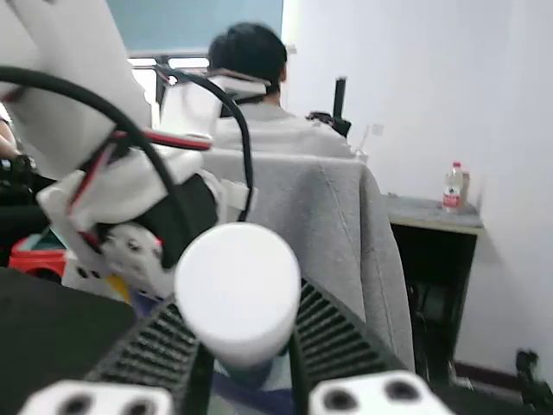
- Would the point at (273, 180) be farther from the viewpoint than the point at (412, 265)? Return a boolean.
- False
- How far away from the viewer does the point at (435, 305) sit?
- 168.9 cm
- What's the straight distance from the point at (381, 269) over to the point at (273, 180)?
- 20.8 cm
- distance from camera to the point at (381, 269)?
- 57.7 cm
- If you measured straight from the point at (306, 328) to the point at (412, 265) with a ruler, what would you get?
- 171.6 cm
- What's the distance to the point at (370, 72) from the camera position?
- 184.3 cm
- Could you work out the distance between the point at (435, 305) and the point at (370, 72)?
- 110.1 cm
